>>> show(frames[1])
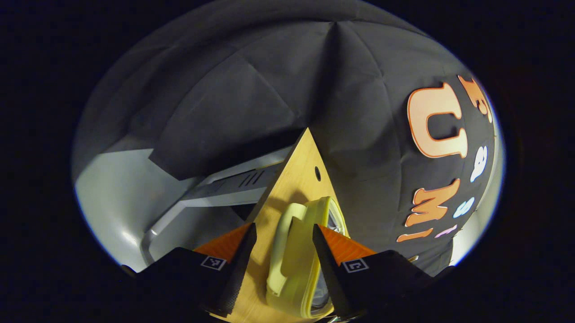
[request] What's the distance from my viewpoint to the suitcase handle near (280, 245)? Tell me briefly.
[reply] Around 15.8cm.
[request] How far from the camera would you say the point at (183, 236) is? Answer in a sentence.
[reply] It's 56.3cm away.
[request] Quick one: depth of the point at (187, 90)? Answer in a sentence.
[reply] The point at (187, 90) sits about 37.8cm away.
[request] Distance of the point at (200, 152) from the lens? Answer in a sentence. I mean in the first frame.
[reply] It's about 59.8cm away.
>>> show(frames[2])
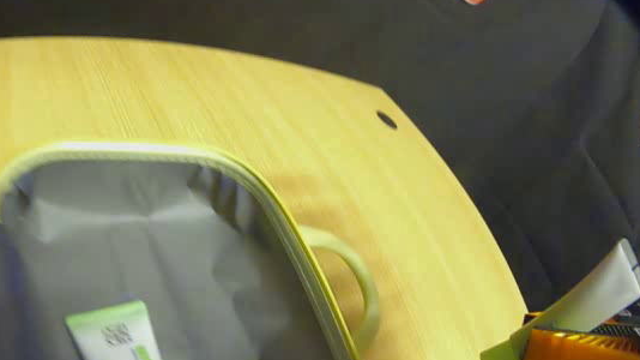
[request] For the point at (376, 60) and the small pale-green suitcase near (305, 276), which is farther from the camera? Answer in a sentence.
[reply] The more distant is the point at (376, 60).
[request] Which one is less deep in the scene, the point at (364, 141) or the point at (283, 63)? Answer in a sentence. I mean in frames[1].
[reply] It's the point at (283, 63).
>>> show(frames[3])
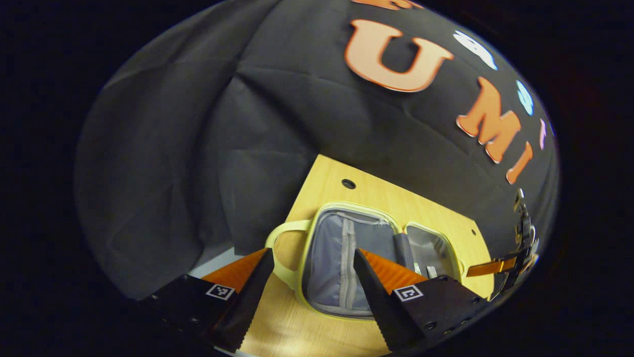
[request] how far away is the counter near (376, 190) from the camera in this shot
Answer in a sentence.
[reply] It's roughly 60.0cm from the lens.
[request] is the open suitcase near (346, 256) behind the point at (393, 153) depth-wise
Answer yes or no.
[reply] no
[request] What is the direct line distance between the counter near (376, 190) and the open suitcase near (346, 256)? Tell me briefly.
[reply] Looks like 38.3cm.
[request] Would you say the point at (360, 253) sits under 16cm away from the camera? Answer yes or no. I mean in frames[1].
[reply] yes
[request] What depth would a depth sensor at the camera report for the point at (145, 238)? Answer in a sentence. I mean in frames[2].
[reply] I'd say 28.7cm.
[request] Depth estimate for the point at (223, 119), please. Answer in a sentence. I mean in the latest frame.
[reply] It's roughly 53.7cm from the lens.
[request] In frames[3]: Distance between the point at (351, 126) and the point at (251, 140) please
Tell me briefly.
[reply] About 41.2cm.
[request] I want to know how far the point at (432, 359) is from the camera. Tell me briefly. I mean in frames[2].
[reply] Around 43.7cm.
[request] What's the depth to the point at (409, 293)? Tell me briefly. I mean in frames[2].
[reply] Somewhere near 48.4cm.
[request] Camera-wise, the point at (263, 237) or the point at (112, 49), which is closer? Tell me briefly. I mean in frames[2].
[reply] Going with the point at (263, 237).
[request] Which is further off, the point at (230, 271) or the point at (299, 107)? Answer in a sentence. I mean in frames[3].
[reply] I think the point at (299, 107).
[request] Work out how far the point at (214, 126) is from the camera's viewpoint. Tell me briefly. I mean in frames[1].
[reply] 52.1cm or so.
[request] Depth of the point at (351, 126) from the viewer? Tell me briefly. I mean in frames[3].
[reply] About 58.2cm.
